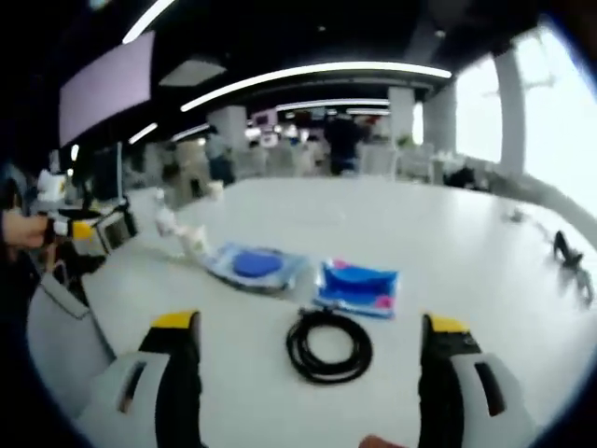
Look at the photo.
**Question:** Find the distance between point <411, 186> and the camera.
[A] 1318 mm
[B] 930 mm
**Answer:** B

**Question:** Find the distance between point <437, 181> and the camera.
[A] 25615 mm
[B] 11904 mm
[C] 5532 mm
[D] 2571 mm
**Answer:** D

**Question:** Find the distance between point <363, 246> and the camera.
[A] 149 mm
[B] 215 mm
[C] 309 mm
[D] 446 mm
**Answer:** D

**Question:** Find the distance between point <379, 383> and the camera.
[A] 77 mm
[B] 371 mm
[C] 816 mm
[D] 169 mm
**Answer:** D

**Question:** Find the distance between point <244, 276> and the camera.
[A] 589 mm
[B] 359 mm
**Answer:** B

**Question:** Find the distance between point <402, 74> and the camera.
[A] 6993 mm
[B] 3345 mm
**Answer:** B

